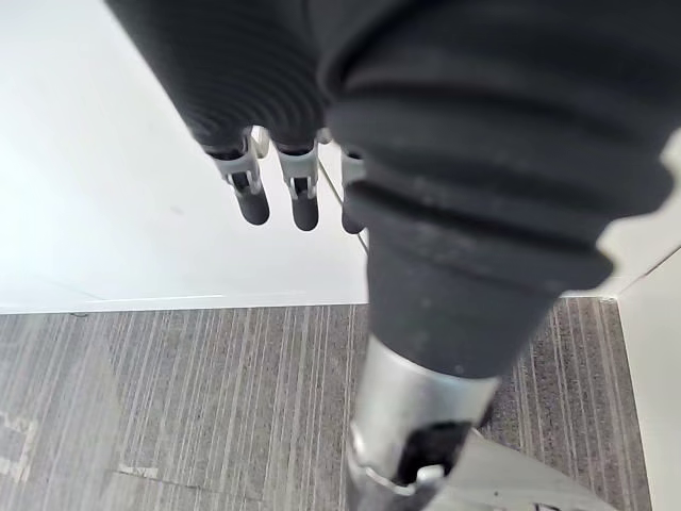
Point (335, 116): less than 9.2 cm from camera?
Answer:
Yes.
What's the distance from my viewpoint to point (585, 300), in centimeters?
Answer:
It's 61.5 cm away.
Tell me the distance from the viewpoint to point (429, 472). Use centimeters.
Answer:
8.0 cm from the camera.
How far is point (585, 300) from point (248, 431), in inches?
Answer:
28.3 in
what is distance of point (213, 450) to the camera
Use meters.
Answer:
Estimated at 0.670 m.
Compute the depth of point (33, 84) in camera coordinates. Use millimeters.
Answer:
Maybe 249 mm.
